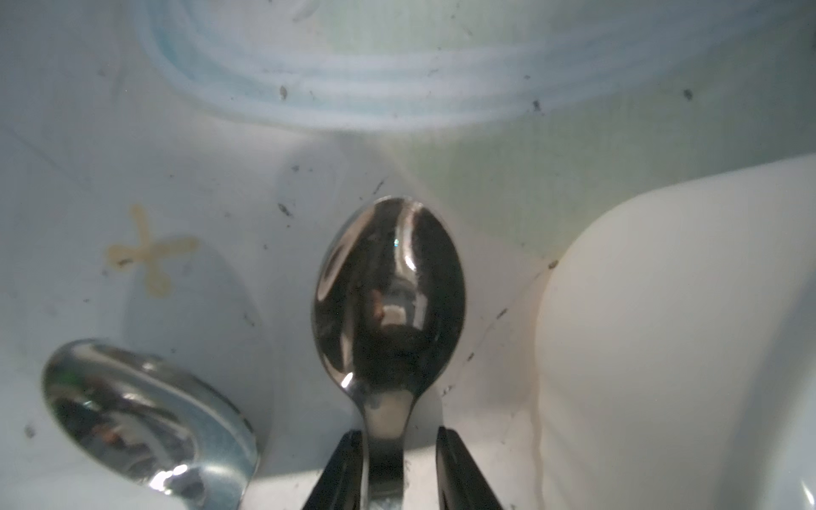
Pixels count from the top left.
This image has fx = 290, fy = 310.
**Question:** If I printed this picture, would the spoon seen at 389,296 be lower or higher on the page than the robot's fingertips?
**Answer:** higher

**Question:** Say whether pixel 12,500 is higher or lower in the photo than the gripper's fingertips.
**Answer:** lower

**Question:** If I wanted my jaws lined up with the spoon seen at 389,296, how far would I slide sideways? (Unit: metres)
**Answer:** left 0.003

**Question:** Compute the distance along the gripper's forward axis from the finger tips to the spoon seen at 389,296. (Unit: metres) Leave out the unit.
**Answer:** 0.007

